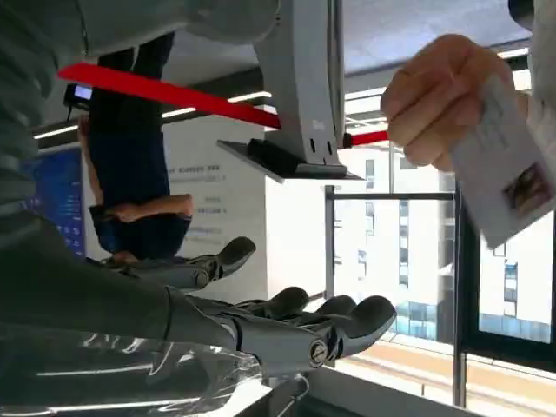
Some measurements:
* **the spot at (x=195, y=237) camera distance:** 3.8 metres.
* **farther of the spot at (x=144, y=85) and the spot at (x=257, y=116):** The spot at (x=257, y=116).
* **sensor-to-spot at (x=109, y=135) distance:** 1.8 metres.
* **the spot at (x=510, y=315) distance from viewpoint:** 3.0 metres.
